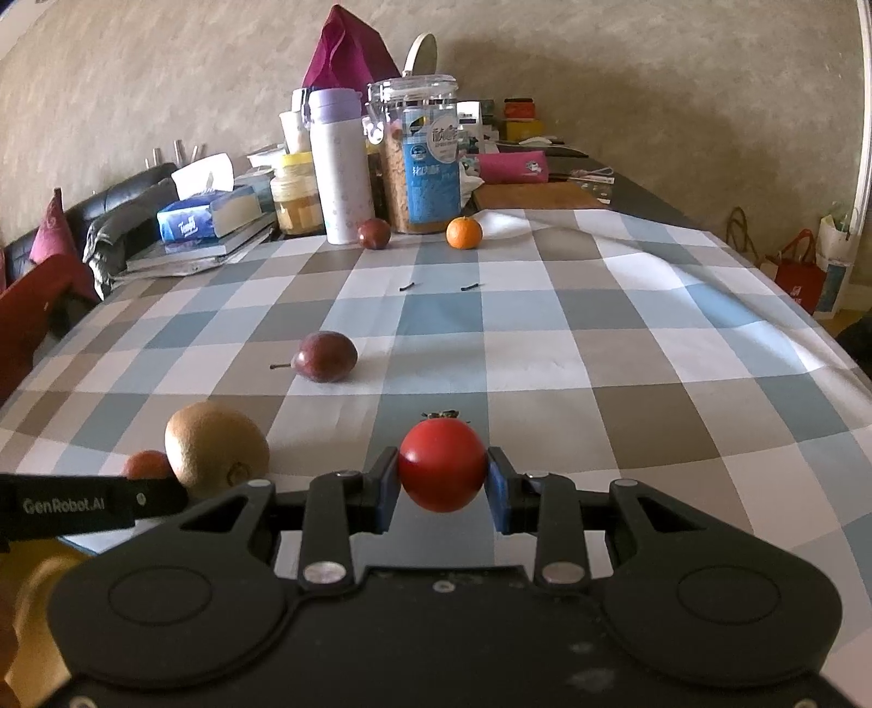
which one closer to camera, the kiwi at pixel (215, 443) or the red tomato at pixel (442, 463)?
the red tomato
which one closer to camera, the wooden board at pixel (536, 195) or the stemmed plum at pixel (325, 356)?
the stemmed plum
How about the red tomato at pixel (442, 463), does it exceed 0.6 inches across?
yes
